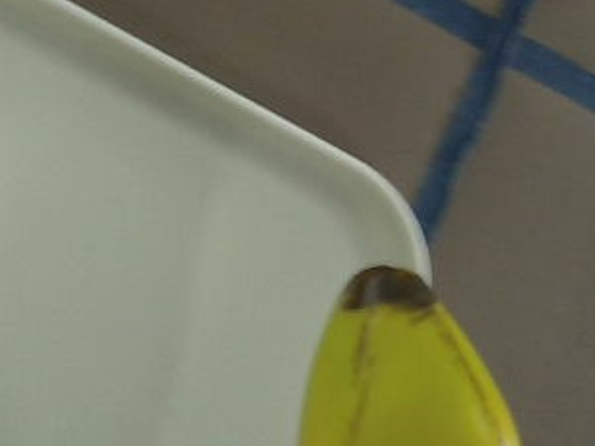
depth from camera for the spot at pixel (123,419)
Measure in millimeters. 242
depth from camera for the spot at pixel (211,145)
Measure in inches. 9.4
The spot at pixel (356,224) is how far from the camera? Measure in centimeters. 24.6
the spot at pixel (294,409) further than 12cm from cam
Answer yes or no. yes
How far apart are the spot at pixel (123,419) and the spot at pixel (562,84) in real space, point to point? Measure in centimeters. 15.1
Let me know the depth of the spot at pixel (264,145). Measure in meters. 0.239
